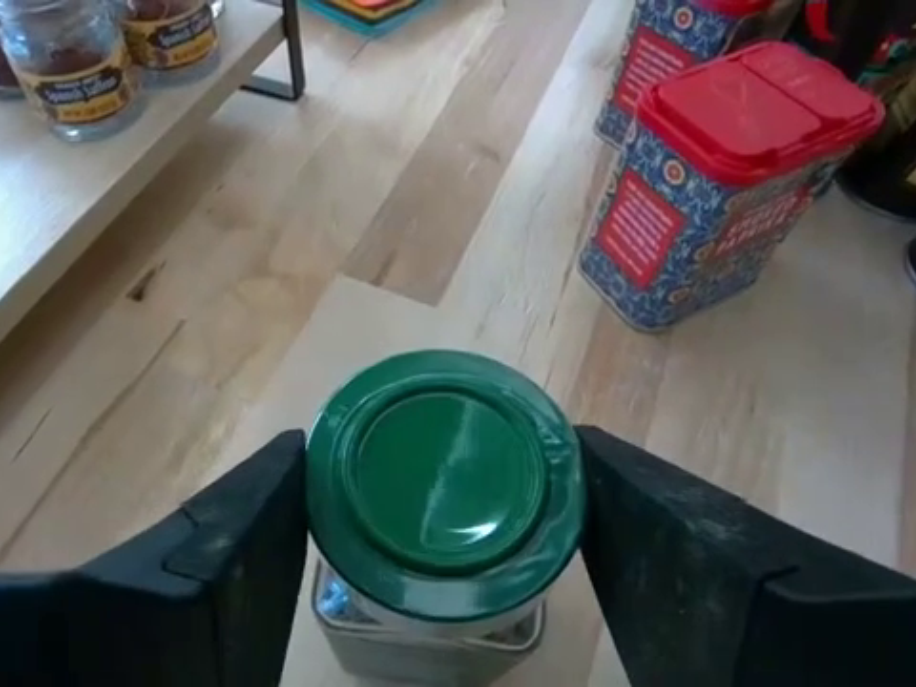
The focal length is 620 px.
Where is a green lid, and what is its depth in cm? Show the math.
Position in the image: (443, 468)
Endpoints: (445, 352), (445, 621)
Size in the image = 621 - 352 = 269 px
Physical size: about 4.2 cm
Depth = focal length * physical size / size in the image = 620 * 4.2 / 269 = 9.7 cm
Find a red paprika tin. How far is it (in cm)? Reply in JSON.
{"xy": [758, 117], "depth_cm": 18.2}
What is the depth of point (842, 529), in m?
0.196
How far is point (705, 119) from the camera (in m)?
0.182
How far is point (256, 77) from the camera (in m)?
0.327
